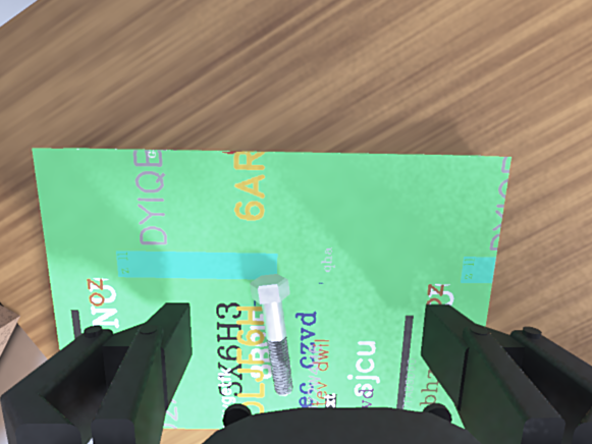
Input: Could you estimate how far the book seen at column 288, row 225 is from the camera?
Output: 13.5cm.
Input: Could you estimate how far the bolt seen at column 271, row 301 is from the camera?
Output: 12.8cm.
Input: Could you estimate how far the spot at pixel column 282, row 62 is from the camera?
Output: 14.1cm.
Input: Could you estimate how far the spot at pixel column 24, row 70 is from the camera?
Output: 14.0cm.
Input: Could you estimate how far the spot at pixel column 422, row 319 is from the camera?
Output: 14.4cm.
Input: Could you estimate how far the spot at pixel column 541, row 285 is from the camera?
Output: 16.2cm.
